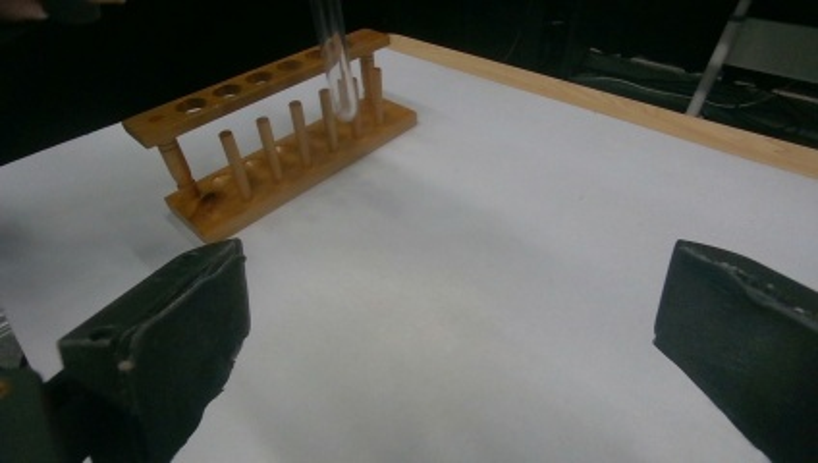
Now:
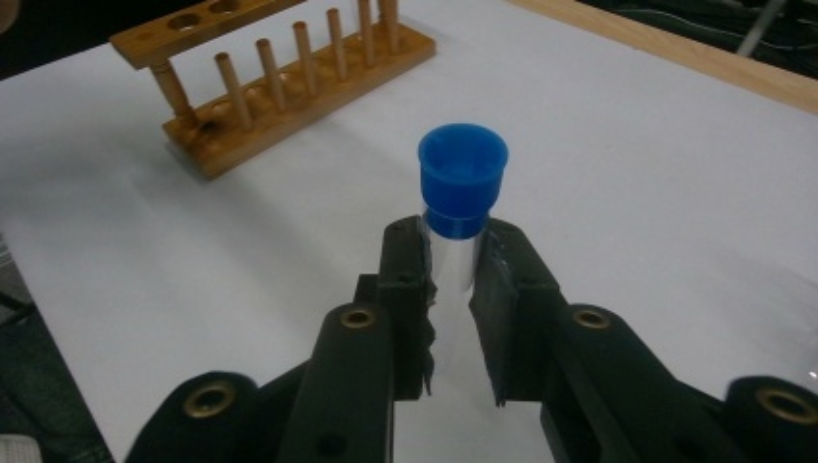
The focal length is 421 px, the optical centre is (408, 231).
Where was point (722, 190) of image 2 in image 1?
[686, 231]
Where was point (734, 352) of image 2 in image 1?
hidden
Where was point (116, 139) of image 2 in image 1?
[118, 213]
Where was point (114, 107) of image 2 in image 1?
[116, 183]
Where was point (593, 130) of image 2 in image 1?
[565, 184]
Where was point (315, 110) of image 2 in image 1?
[309, 178]
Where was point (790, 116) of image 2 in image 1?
[735, 165]
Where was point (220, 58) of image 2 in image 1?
[224, 135]
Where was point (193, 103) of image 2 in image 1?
[196, 176]
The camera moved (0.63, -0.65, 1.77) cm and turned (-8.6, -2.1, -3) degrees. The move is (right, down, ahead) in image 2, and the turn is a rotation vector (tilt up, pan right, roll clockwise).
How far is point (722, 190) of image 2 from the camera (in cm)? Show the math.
In image 1: (686, 231)
Lens distortion: small
With the camera's turn undone = (686, 231) rotated by (8.6, 2.1, 3) degrees = (713, 182)
Disparity in x = 713 - 722 = -9 px, too small to triangulate
Depth: about 28.8 cm
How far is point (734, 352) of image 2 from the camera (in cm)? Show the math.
In image 1: hidden, so can't triangulate
Depth: about 21.6 cm
